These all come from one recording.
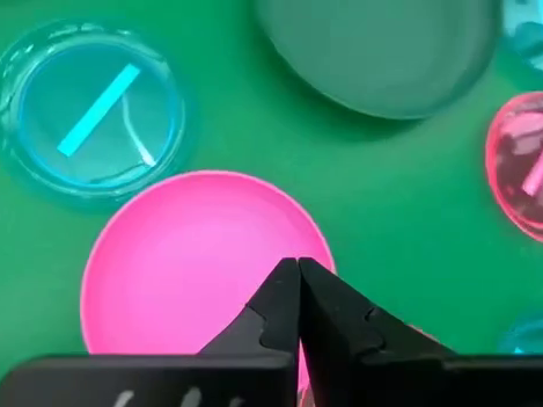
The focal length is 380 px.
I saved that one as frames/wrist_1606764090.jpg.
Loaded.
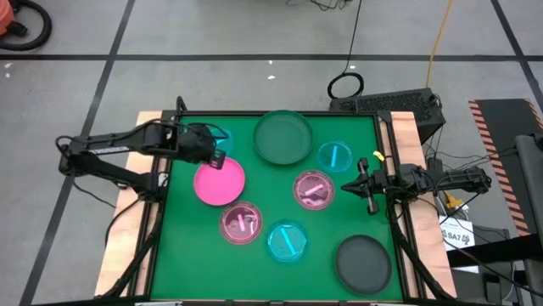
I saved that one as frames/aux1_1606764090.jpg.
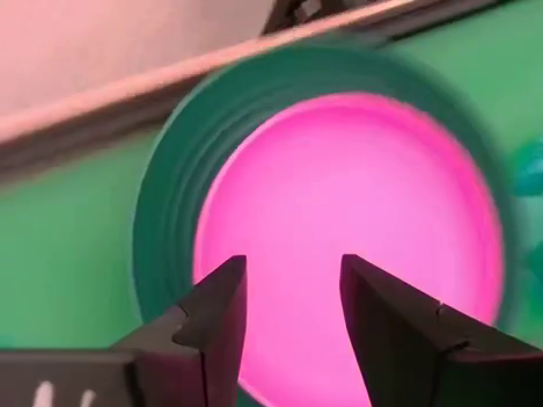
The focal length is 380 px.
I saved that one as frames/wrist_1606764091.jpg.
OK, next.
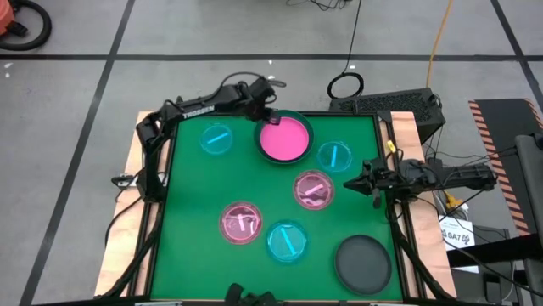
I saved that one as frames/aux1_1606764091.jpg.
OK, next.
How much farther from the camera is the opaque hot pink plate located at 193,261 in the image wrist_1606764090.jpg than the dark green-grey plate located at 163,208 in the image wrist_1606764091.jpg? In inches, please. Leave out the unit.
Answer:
4.4
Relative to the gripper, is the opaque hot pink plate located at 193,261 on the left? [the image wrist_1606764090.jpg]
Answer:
Yes
